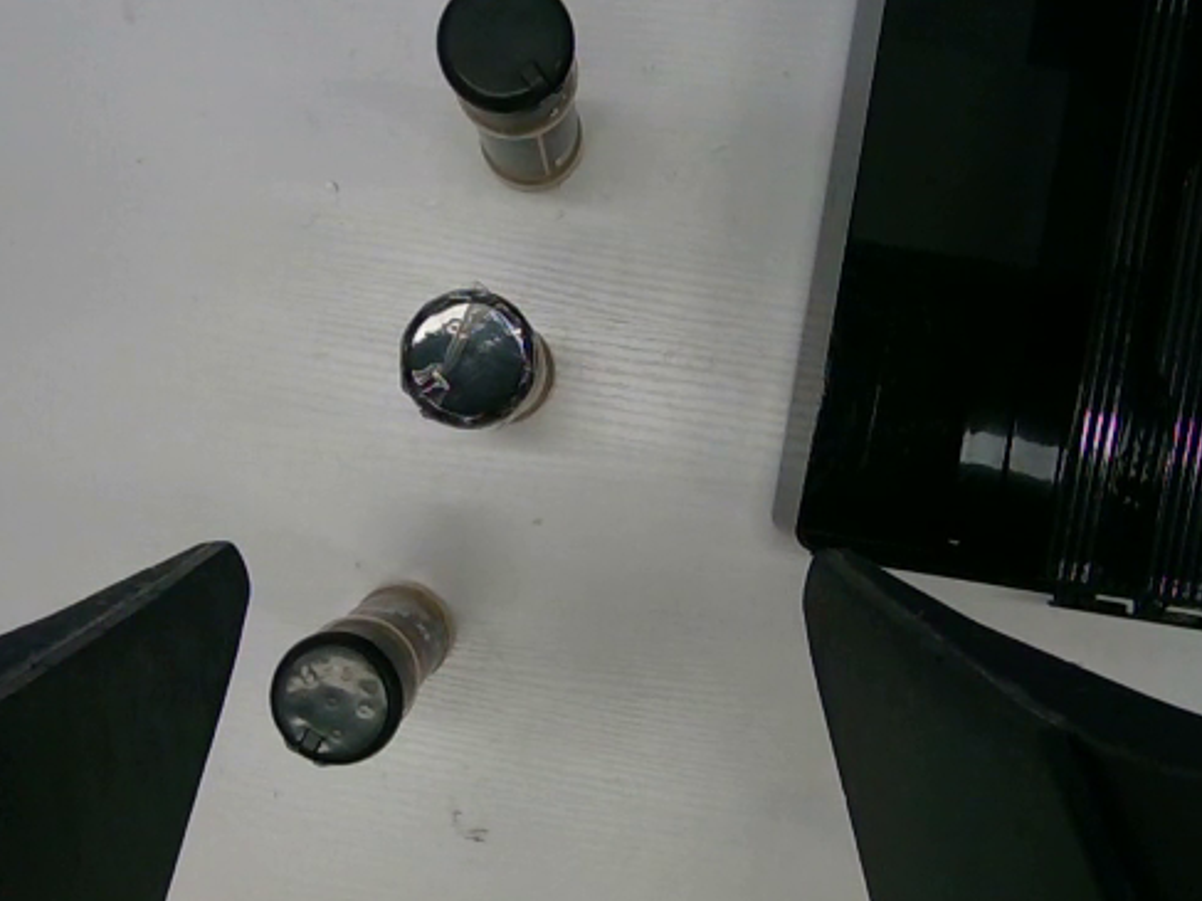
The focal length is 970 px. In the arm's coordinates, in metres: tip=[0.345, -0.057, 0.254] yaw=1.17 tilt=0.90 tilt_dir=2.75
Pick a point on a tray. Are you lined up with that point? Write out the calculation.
Tray: at (941, 341)
Going straight down, the gripper lands at: (553, 511)
Error right in the picture ≈ 0.143 m
Error up in the picture ≈ 0.064 m
Picture right, in the arm's axes = (cos(yaw), sin(yaw)) = (cos(1.17), sin(1.17)) = (0.390, 0.921)
Picture up, in the arm's axes = (-sin(yaw), cos(yaw)) = (-0.921, 0.390)
Move = error right × picture right + error up × picture up = 0.143 × (0.390, 0.921) + 0.064 × (-0.921, 0.390) = (-0.003, 0.157) m
New position = tip + move = (0.345, -0.057) + (-0.003, 0.157) = (0.342, 0.100) m
Length of the move = √((-0.003)² + 0.157²) = 0.157 m
Lined up (within 0.02 m)? 0.157 ≥ 0.02, so no
